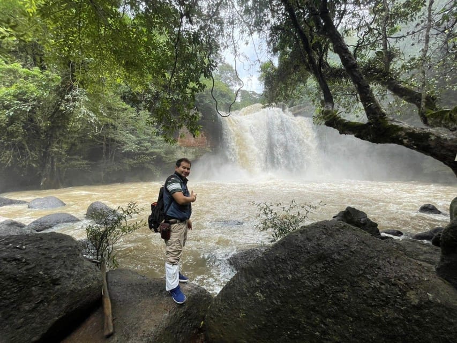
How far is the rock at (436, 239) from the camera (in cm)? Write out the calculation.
Edge pixels: (440, 231), (438, 246)
Physical span ≈ 30.6 cm
Span in pixels = sqrt((440 - 438)^2 + (246 - 231)^2) = 15 px
Focal length ≈ 200 px
Distance = focal length * physical span / span in pixels = 200 * 30.6 / 15 = 408.0 cm
